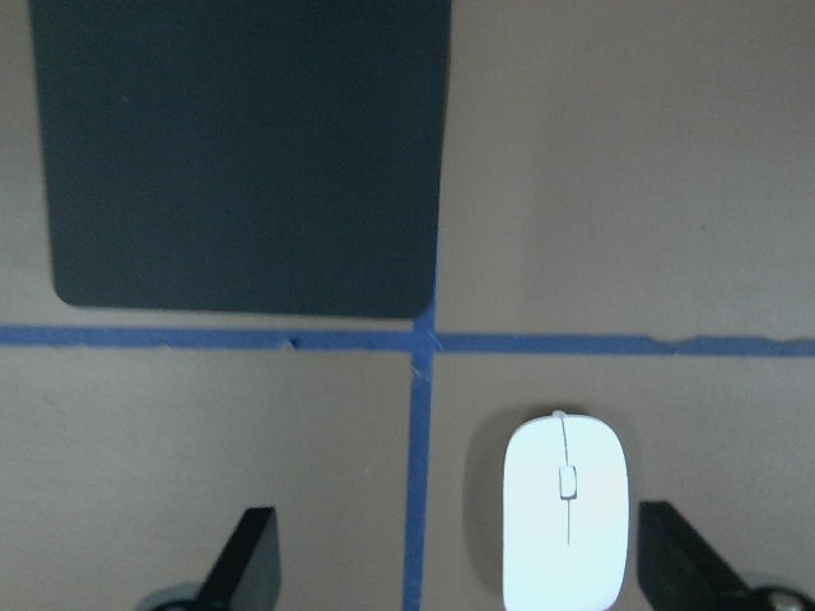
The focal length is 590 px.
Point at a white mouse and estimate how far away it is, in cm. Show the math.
Pixel: (564, 465)
Opposite edges: (503, 511), (628, 511)
Size in the image = 628 − 503 = 125 px
Physical size ≈ 5.7 cm
Distance = focal length × physical size ÷ size in the image = 590 × 5.7 ÷ 125 = 26.9 cm
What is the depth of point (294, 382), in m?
0.272
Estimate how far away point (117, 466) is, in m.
0.280
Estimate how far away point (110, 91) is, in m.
0.235
